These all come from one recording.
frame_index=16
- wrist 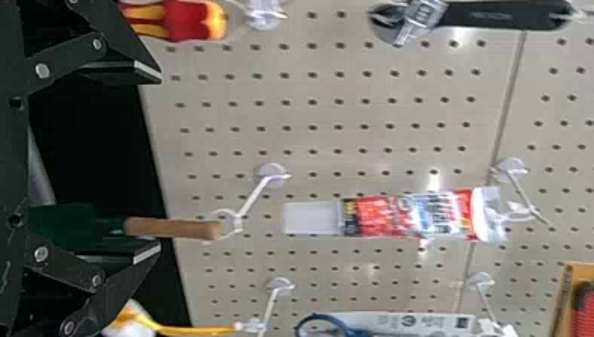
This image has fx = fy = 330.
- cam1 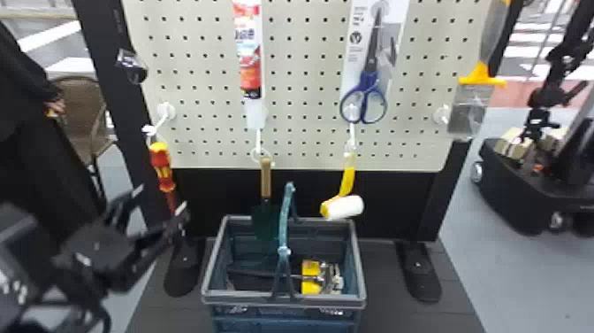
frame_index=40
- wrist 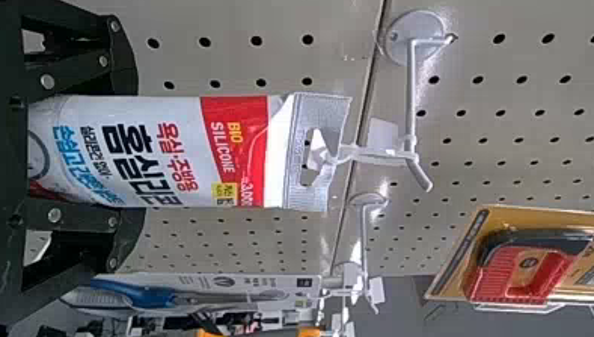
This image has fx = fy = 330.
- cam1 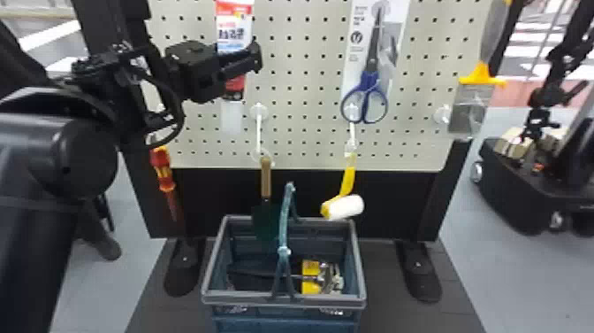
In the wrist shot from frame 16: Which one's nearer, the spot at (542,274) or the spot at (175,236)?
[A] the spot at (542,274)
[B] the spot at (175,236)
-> B
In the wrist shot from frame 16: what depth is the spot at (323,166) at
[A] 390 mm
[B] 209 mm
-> A
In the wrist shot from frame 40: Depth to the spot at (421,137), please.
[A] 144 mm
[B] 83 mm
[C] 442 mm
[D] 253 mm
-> D
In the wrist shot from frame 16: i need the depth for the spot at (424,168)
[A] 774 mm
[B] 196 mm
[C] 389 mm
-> C
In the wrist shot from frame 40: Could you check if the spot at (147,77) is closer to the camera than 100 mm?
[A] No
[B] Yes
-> A
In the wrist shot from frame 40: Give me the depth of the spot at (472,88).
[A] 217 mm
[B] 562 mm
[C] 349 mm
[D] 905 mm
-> A
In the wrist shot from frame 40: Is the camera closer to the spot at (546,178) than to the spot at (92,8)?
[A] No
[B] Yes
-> A
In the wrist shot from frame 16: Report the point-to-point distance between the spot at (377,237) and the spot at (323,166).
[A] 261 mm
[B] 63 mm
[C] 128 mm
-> C
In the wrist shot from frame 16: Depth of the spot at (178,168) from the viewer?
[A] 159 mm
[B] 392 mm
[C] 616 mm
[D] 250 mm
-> B
